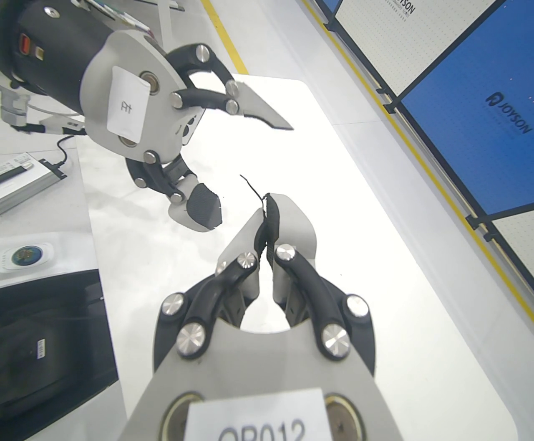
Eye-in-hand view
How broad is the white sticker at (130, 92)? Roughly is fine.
22 mm
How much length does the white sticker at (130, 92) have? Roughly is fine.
38 mm
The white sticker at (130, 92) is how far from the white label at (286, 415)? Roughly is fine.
161 mm
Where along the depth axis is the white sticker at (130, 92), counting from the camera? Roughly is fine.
110 mm
